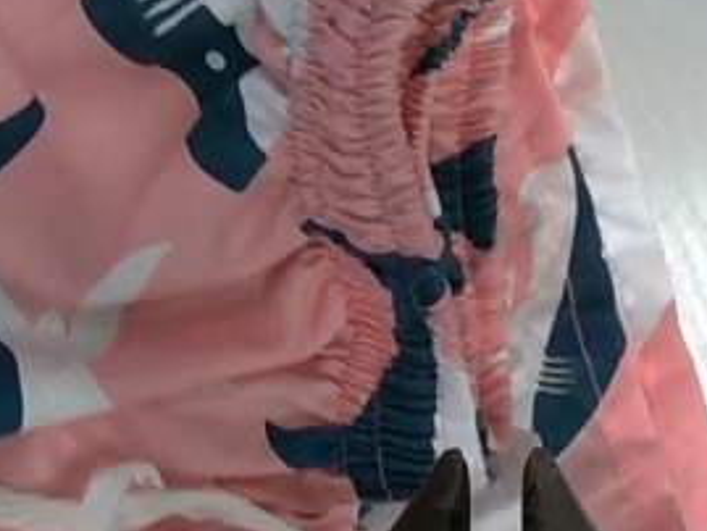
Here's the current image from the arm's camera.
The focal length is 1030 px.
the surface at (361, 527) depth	0.186 meters
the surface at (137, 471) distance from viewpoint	0.185 meters
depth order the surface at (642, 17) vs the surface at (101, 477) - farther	the surface at (642, 17)
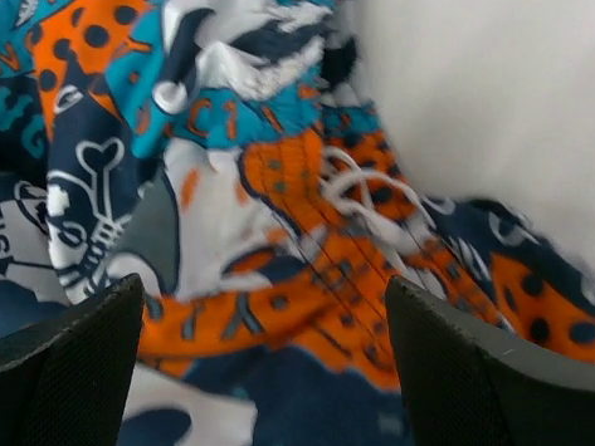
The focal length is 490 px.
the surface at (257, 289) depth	0.192 meters
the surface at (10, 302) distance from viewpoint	0.217 meters
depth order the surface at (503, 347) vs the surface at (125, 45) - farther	the surface at (125, 45)
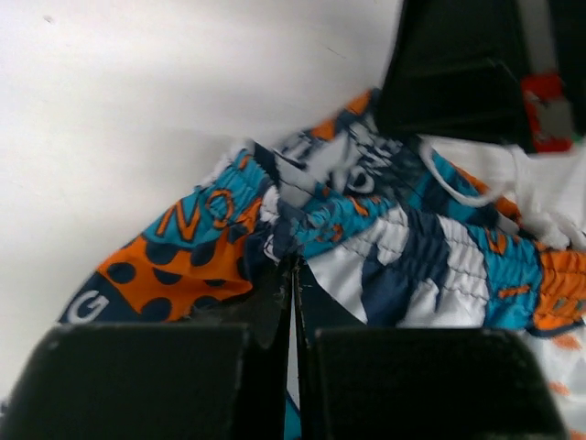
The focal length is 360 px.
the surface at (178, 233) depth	0.129 meters
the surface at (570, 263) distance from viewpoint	0.129 meters
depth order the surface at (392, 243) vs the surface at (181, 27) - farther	the surface at (181, 27)
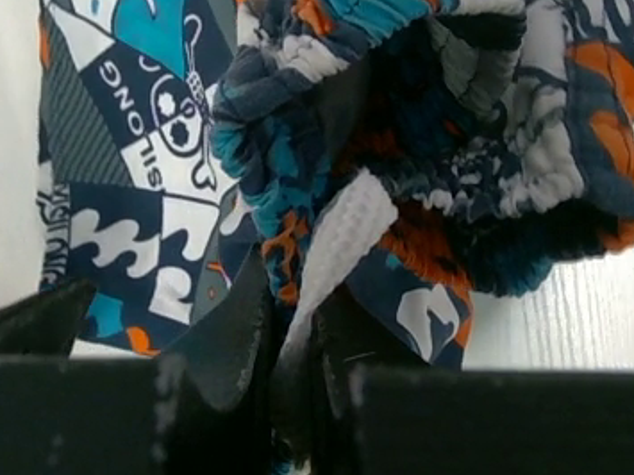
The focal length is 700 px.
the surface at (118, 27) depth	0.379 meters
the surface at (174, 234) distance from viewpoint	0.402 meters
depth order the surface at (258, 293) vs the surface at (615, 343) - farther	the surface at (615, 343)
